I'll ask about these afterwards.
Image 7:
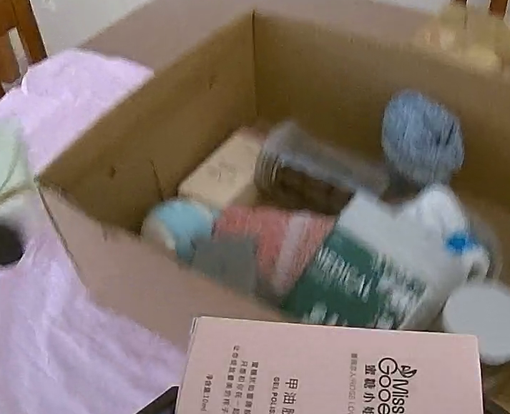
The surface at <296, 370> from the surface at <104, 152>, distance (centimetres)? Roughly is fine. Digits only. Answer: 21
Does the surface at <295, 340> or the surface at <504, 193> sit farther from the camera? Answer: surface at <504, 193>
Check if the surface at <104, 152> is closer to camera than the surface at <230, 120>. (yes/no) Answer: Yes
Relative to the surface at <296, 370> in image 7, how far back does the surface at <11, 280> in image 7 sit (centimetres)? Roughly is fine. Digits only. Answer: 22
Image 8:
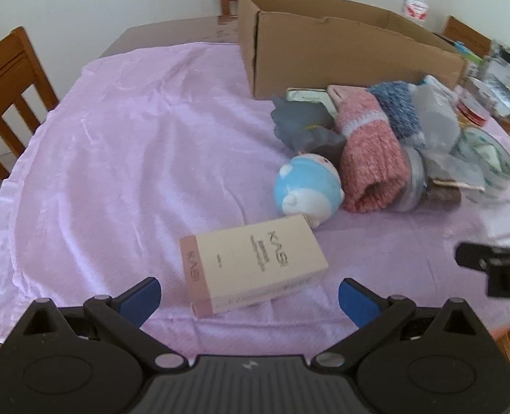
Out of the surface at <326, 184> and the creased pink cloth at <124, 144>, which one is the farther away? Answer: creased pink cloth at <124, 144>
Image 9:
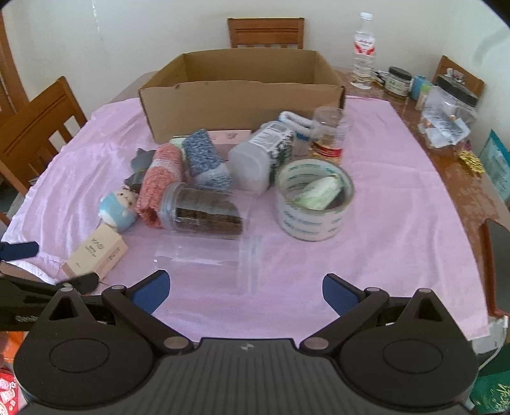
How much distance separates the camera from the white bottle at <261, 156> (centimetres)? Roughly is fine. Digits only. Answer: 23
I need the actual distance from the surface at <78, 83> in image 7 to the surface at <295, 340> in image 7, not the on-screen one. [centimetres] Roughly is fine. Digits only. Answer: 46
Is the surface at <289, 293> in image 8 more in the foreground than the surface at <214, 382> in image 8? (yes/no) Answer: No
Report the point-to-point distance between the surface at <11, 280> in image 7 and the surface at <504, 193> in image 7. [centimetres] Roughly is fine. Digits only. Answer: 34
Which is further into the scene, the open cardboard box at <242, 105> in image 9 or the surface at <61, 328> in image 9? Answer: open cardboard box at <242, 105> in image 9
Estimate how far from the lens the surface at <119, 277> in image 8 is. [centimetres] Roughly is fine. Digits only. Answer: 15
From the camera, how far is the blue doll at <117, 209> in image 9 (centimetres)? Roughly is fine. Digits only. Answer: 23
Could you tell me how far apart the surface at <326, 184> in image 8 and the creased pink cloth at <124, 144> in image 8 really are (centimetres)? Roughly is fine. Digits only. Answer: 19
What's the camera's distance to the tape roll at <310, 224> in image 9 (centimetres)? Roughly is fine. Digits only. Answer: 22
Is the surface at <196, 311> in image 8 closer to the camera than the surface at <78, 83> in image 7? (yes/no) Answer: Yes
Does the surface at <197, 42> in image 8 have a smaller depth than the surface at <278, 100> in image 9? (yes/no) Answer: No
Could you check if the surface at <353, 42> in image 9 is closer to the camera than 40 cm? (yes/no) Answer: No
